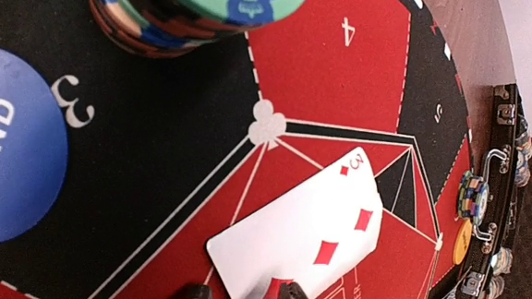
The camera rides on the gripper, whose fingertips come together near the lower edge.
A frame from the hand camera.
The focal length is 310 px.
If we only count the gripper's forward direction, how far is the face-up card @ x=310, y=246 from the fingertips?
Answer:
approx. 1.0 in
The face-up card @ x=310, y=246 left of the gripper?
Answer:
nope
